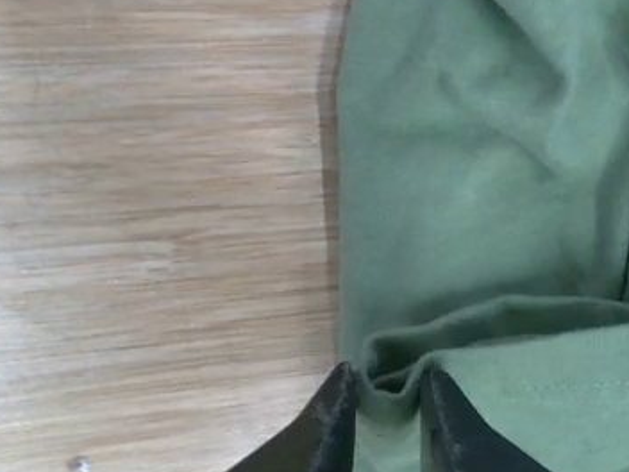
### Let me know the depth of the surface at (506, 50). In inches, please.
5.6 in

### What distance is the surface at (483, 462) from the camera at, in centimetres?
8.9 cm

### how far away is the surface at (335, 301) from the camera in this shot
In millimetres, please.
166 mm

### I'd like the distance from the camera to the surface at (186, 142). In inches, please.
6.1 in

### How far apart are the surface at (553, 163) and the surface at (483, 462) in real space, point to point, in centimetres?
8.1 cm

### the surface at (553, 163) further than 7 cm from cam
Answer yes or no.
yes

